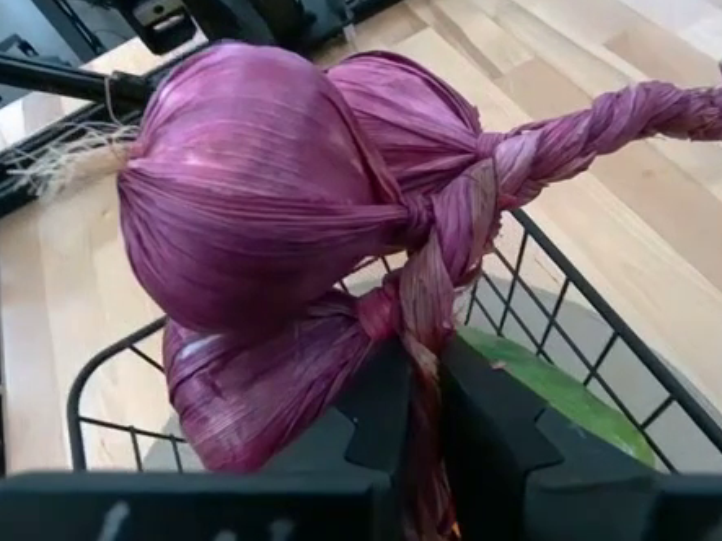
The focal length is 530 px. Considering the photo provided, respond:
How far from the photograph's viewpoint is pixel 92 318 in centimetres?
44.7

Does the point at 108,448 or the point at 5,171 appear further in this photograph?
the point at 5,171

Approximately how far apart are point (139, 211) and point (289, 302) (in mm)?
31

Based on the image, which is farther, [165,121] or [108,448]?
[108,448]

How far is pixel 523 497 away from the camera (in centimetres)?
6.1

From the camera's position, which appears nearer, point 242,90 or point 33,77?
point 242,90

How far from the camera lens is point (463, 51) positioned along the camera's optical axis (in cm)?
49.4

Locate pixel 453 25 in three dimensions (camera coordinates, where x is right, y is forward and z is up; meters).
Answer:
(0.094, 0.518, 0.246)

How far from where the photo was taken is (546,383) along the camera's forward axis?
0.230 meters

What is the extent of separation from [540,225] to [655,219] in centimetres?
7.7

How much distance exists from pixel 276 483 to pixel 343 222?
0.066 m

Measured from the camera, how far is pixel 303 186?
9.3 centimetres

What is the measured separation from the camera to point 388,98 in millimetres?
109

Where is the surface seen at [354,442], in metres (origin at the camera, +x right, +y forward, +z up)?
(-0.001, 0.061, -0.020)

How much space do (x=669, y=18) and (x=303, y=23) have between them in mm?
338

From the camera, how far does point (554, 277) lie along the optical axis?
1.151 ft

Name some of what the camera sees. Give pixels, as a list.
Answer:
- purple lumpy string (266, 188)

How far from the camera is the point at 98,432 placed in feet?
1.263
